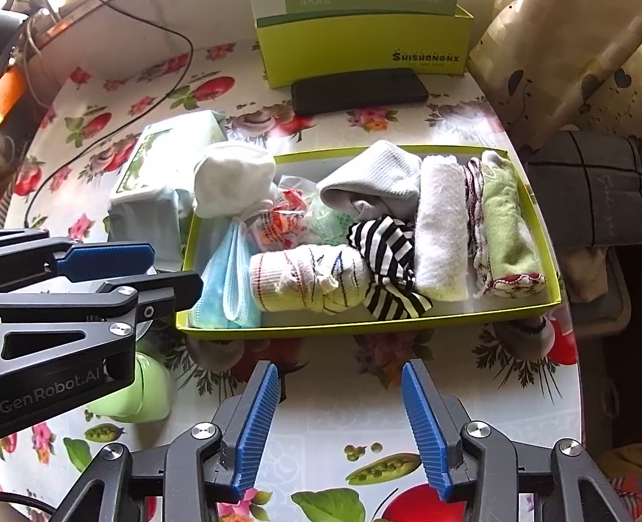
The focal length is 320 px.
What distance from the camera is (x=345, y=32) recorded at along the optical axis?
322 millimetres

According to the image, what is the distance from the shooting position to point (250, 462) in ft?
0.23

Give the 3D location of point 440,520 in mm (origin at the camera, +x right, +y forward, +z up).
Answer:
(81, 157, -179)

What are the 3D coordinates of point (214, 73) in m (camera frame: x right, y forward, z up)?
(-0.177, 0.445, 0.311)

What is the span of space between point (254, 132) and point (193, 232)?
16.1cm

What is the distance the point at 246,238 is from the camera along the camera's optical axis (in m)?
0.25

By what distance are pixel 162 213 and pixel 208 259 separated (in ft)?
0.18

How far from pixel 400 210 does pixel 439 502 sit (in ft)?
0.71

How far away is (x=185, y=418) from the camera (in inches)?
8.46

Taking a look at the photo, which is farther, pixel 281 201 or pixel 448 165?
pixel 281 201

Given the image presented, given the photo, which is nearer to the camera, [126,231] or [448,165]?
[448,165]

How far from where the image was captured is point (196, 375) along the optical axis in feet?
0.76

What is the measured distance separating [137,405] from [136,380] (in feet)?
0.06

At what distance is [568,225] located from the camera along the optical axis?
0.45 meters

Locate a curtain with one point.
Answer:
[600, 34]

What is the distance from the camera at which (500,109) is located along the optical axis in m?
0.39

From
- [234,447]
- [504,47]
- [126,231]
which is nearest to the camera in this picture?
[234,447]

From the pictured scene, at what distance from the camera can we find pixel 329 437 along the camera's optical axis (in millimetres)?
199
